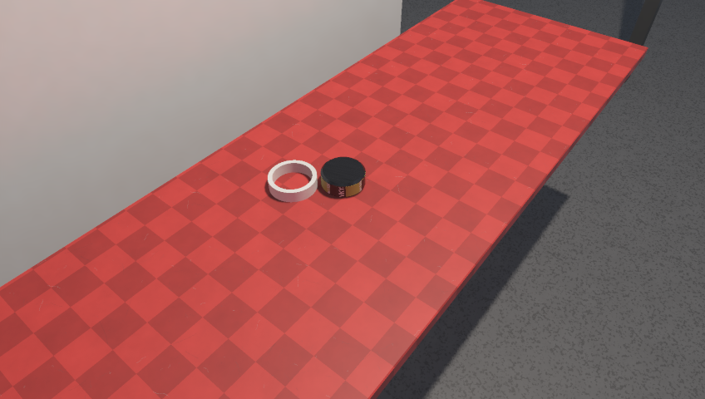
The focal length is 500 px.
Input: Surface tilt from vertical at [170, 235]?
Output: Roughly 90°
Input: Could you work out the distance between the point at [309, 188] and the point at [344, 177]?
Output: Roughly 6.8 cm
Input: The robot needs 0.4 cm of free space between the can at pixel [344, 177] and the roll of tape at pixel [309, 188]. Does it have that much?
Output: Yes
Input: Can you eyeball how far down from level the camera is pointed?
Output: Roughly 44°
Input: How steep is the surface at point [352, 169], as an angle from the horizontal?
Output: Roughly 0°
